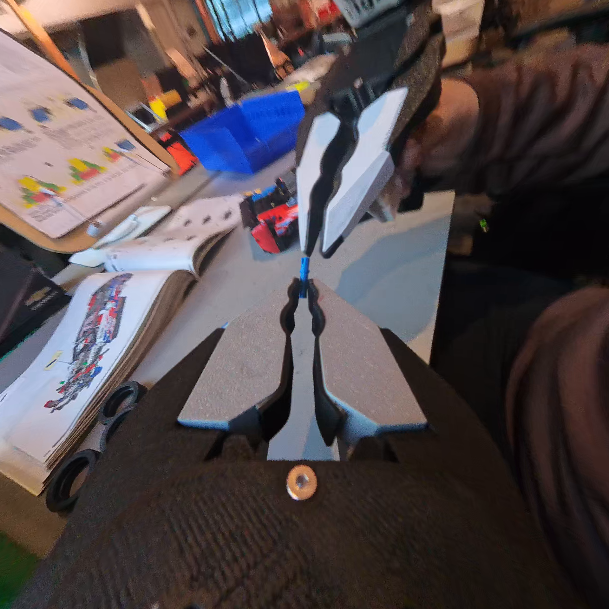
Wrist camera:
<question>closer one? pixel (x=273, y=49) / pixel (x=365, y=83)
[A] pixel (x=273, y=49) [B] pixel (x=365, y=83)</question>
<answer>[B]</answer>
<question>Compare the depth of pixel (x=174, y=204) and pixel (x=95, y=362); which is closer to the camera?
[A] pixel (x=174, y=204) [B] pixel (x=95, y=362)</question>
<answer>[B]</answer>
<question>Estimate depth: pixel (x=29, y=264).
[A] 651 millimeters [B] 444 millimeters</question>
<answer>[B]</answer>
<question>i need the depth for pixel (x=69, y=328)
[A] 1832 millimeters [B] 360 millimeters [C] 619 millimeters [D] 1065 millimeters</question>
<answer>[B]</answer>
